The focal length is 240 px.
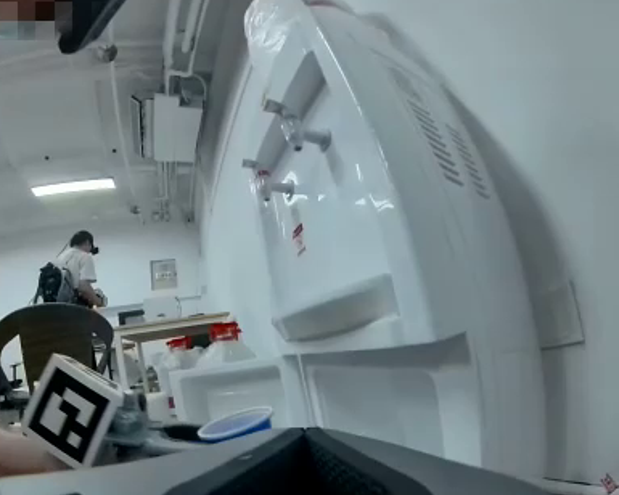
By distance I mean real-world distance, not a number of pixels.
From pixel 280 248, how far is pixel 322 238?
0.385 feet

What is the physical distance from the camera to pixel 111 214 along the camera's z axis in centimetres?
394.6

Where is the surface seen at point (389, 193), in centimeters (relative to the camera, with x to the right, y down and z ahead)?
(6.0, -4.2, 18.1)

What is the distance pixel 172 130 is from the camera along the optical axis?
259.4 cm

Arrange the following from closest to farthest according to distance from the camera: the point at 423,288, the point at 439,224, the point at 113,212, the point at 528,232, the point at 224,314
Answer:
the point at 423,288
the point at 439,224
the point at 528,232
the point at 224,314
the point at 113,212

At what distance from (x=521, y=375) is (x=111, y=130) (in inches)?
170.62

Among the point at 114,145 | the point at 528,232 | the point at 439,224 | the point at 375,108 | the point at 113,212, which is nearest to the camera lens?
the point at 439,224

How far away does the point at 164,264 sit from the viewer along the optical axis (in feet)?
13.544

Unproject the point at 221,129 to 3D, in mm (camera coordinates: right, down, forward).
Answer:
(-896, -1254, 2432)

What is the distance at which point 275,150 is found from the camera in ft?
1.372

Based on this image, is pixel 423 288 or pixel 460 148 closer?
pixel 423 288

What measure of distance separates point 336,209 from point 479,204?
17.7 centimetres

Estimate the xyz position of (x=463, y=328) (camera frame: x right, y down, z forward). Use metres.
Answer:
(0.118, 0.056, 0.157)

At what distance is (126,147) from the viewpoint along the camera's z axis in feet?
9.421

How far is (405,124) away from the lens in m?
0.239

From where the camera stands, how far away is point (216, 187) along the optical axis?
2643 mm

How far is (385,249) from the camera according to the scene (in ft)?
0.598

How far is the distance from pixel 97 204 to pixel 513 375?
534.6 centimetres

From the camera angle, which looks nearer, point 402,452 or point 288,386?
point 402,452

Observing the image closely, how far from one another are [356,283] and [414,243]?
0.054 meters

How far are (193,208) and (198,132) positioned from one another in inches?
76.44

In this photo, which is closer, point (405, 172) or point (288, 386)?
point (405, 172)

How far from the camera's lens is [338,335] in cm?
22.2
